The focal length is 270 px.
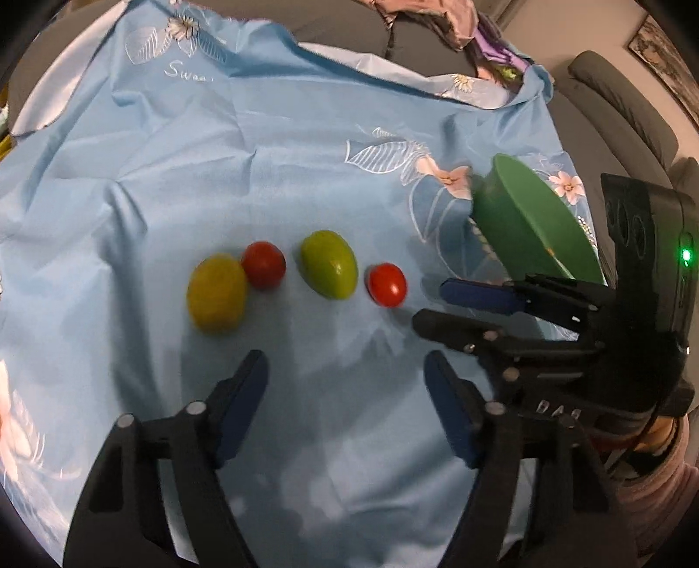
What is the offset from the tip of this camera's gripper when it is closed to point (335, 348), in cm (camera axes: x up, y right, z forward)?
(-0.3, -0.9, 2.8)

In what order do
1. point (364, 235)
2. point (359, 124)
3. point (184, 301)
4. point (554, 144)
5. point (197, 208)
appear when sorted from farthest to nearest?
point (554, 144)
point (359, 124)
point (364, 235)
point (197, 208)
point (184, 301)

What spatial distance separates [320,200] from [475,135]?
1.472 feet

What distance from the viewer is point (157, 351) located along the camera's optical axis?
0.118 metres

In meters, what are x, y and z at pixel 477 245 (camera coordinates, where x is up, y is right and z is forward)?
(0.035, 0.111, 0.215)

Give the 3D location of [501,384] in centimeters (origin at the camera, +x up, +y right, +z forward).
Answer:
(-4.1, 6.4, 9.4)

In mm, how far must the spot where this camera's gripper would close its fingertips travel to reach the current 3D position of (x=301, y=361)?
34

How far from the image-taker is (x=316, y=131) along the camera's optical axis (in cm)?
24.9

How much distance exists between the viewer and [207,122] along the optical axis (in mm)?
178

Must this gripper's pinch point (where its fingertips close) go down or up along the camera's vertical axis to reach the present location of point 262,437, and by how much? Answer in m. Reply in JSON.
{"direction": "down", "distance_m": 0.045}

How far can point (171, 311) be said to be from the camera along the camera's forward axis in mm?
132

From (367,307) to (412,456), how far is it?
0.103 metres

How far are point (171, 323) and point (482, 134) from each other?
0.656 metres

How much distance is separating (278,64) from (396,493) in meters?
0.533

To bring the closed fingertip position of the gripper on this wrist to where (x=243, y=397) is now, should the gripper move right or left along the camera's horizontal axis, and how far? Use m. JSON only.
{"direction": "left", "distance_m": 0.038}

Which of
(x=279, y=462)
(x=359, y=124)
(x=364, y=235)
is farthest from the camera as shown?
(x=359, y=124)

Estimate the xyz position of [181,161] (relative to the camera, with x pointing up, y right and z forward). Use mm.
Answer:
(88, -119, 147)

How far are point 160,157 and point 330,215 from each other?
145 millimetres

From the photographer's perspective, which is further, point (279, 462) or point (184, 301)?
point (184, 301)

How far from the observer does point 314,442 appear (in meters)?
0.127

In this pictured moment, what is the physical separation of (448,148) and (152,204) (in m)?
0.380

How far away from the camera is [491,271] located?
205 millimetres

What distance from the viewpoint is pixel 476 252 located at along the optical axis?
21.4 cm

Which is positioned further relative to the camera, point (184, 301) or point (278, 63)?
point (278, 63)

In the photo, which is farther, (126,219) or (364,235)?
(364,235)

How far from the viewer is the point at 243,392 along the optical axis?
3.32 inches

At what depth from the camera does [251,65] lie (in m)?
0.289
